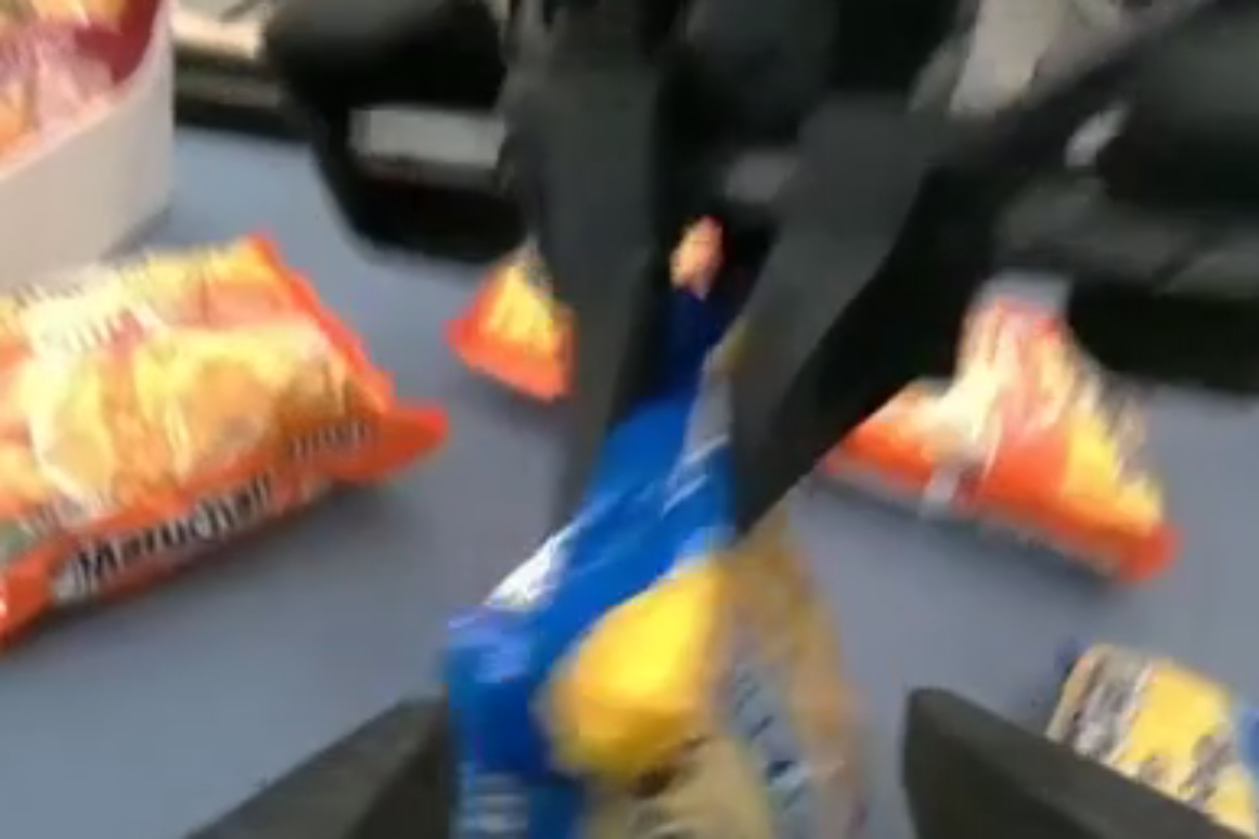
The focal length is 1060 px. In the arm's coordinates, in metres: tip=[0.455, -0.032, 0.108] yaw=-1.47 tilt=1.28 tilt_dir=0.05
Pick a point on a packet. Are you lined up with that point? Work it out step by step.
Packet: at (645, 765)
Spot straight below the gripper: (685, 732)
Offset right in the picture ≈ -0.004 m
Offset up in the picture ≈ -0.003 m
Picture right, in the arm's axes = (cos(yaw), sin(yaw)) = (cos(-1.47), sin(-1.47)) = (0.101, -0.995)
Picture up, in the arm's axes = (-sin(yaw), cos(yaw)) = (0.995, 0.101)
Move = offset right * picture right + offset up * picture up = -0.004 * (0.101, -0.995) + (-0.003) * (0.995, 0.101) = (-0.003, 0.004) m
Target = tip + move = (0.455, -0.032) + (-0.003, 0.004) = (0.452, -0.028) m
Length of the move = sqrt((-0.003)^2 + 0.004^2) = 0.005 m
Lined up (within 0.02 m)? 0.005 < 0.02, so yes
